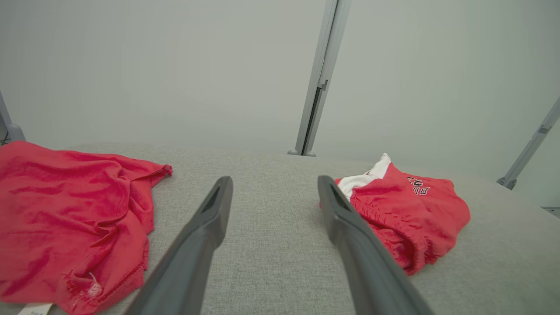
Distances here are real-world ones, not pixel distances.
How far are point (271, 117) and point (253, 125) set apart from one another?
0.230 feet

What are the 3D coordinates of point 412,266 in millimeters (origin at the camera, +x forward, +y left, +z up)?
(219, -137, -105)

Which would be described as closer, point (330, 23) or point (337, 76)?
point (330, 23)

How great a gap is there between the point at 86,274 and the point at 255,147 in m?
0.652

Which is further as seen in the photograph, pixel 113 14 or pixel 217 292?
pixel 113 14

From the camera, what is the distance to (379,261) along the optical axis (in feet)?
0.205

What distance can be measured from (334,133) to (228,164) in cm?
52.7

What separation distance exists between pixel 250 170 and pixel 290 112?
1.405 feet

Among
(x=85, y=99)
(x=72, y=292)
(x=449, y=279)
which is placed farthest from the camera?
(x=85, y=99)

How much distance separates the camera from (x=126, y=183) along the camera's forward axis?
0.237 meters

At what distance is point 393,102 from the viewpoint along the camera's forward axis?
2.522 feet

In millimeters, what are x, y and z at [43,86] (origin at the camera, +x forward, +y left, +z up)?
(609, 726, 243)

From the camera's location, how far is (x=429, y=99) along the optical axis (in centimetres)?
77.4

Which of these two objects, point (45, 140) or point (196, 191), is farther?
point (45, 140)

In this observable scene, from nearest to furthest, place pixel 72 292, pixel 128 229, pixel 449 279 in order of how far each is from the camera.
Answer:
pixel 72 292
pixel 128 229
pixel 449 279

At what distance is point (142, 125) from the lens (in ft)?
2.327

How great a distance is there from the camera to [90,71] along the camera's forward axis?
611 mm

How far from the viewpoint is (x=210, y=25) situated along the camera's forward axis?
0.600 m

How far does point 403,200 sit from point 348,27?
59.4 centimetres

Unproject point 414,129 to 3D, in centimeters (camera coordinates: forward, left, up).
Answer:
(82.8, -52.0, 14.2)

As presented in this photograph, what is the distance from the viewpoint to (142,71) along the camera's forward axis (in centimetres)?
63.3

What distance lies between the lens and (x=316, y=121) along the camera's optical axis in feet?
2.560

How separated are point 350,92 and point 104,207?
73.4cm
